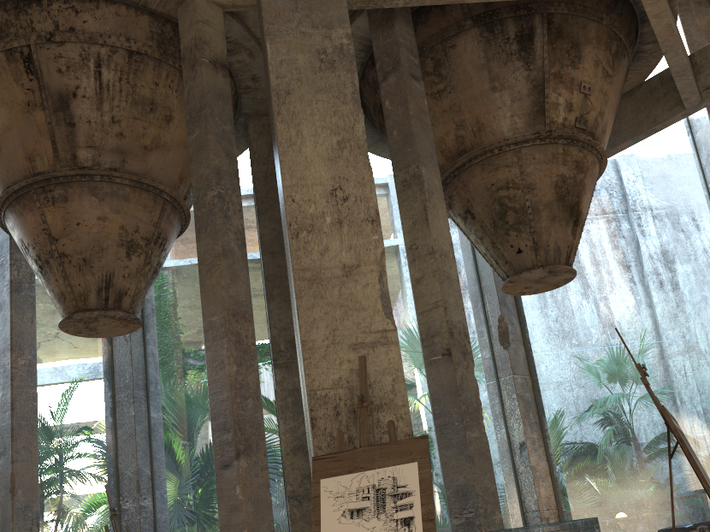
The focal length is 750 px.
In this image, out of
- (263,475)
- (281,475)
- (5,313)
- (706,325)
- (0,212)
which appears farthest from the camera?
(706,325)

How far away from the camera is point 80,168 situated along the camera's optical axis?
24.3 feet

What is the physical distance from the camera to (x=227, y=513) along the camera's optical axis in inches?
226

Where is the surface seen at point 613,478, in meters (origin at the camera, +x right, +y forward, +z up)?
(15.29, 43.20, -12.50)

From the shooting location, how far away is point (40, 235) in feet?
24.6

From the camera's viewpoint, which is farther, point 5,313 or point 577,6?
point 5,313

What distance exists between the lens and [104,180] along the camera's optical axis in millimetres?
7488

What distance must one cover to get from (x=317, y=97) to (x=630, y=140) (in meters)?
5.90

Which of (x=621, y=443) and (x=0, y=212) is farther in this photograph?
(x=621, y=443)

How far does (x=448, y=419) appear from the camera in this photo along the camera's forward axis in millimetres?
6137

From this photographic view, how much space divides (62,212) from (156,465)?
2965cm

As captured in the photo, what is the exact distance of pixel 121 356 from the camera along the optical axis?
33.7 feet

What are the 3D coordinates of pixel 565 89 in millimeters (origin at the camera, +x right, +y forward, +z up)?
(2156, 7991, 1793)

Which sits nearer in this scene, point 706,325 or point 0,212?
point 0,212

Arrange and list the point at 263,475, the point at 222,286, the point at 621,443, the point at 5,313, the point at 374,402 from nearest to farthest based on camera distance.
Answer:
the point at 374,402 → the point at 263,475 → the point at 222,286 → the point at 5,313 → the point at 621,443

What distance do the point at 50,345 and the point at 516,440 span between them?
4183 centimetres

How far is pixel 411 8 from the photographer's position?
320 inches

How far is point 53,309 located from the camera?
147 feet

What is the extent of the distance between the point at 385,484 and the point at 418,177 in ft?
11.8

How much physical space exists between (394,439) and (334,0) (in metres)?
3.36

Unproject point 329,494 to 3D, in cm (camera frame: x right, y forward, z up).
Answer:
(-14, 403, -126)

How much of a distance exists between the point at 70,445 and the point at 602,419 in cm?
3129

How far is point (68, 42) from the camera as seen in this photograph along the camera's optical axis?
7362mm
